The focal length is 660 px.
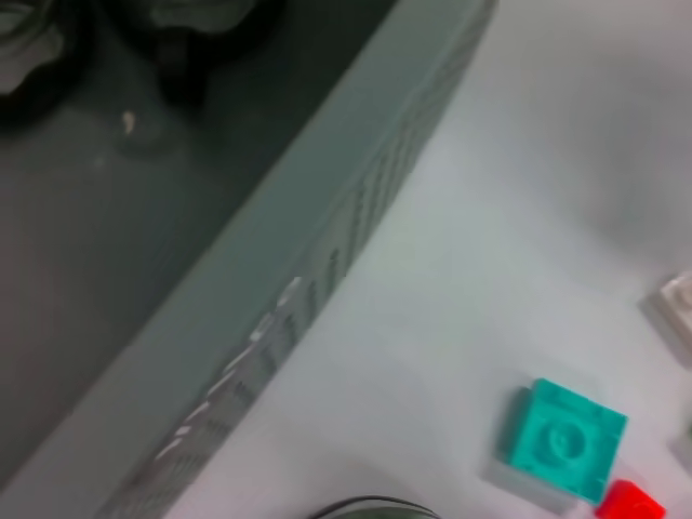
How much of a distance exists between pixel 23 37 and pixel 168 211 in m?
0.081

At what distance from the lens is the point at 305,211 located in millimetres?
85

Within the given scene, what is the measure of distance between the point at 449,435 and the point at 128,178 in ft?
0.492

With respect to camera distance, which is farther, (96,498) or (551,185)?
(551,185)

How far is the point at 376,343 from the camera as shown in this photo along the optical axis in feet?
0.782

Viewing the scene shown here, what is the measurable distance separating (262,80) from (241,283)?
0.195 m

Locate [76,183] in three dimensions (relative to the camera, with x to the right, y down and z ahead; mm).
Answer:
(-98, -30, 246)

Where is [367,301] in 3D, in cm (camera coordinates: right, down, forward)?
(1.0, 1.4, 24.2)

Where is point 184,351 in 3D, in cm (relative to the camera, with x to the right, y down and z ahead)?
(-1.8, 1.0, 7.9)

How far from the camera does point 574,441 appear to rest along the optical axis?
0.740ft

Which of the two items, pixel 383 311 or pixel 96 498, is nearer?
pixel 96 498

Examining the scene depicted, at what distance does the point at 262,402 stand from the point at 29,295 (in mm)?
90

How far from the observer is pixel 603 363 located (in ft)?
0.791

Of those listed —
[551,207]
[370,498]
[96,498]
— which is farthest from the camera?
[551,207]

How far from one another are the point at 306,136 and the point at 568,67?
220mm

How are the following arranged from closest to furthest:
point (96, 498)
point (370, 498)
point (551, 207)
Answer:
point (96, 498) → point (370, 498) → point (551, 207)

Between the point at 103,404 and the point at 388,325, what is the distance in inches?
6.70

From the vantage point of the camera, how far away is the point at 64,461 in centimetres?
7.4

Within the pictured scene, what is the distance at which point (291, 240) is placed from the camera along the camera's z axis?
8.4cm

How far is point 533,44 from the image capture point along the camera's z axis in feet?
0.903

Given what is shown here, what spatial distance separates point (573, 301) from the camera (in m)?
0.247

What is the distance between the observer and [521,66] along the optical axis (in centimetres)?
27.2

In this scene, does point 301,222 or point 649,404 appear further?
point 649,404
